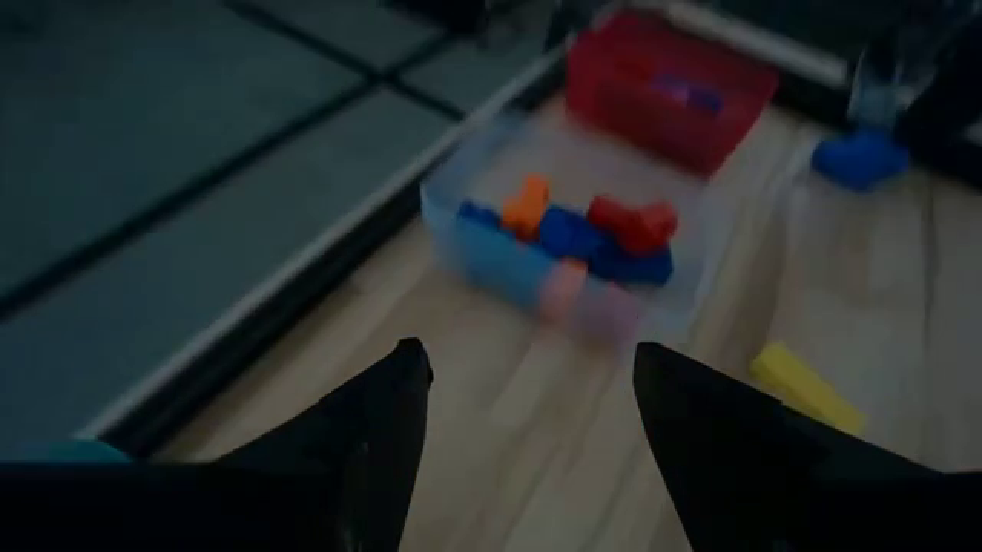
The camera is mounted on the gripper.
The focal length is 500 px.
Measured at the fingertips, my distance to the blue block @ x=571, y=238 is 238 millimeters.
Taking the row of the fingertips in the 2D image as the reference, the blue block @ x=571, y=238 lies above it.
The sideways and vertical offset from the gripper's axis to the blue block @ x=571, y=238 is 41 millimeters to the right and 33 millimeters down.
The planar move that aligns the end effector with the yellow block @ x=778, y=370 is 182 millimeters to the right and 117 millimeters down.
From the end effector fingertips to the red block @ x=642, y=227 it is 261 millimeters.
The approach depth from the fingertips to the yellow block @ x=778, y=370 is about 199 millimeters.
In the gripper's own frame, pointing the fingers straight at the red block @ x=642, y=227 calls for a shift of 92 millimeters to the right and 28 millimeters down.
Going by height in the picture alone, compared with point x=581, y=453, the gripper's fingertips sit higher.
